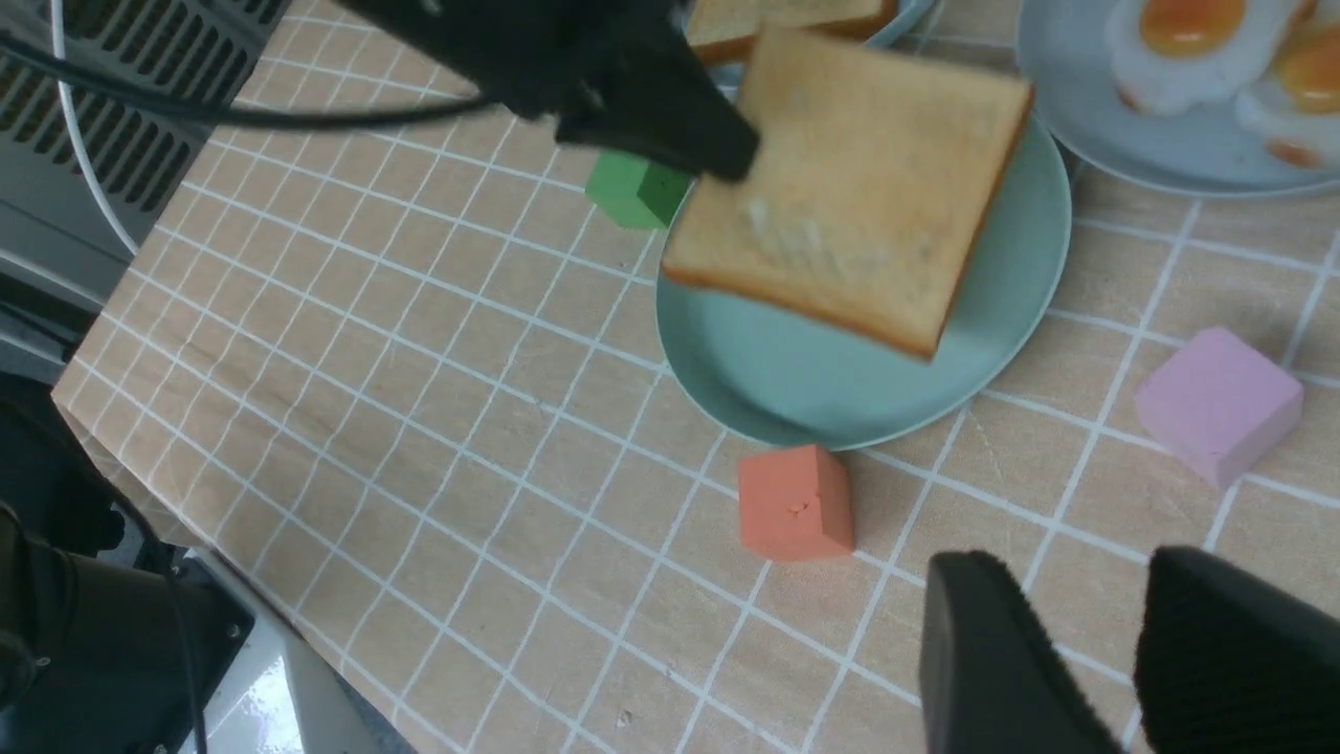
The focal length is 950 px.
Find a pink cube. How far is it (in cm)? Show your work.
Location: (1221, 399)
Opposite edges: (1174, 357), (1267, 451)
Apparent size = √((1267 - 1174)² + (451 - 357)²) = 132 px
True size ≈ 4.1 cm
Depth = focal length × true size / apparent size = 950 × 4.1 / 132 = 29.5 cm
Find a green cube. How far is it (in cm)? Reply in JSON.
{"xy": [634, 186], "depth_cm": 46.8}
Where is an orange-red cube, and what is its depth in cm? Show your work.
Location: (793, 480)
Opposite edges: (788, 449), (800, 559)
Apparent size = √((800 - 788)² + (559 - 449)²) = 111 px
True size ≈ 4.4 cm
Depth = focal length × true size / apparent size = 950 × 4.4 / 111 = 37.7 cm
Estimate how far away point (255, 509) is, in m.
0.569
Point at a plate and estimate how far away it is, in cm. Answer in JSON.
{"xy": [788, 378], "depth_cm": 42.1}
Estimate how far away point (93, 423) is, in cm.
69.7
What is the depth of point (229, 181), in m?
0.732
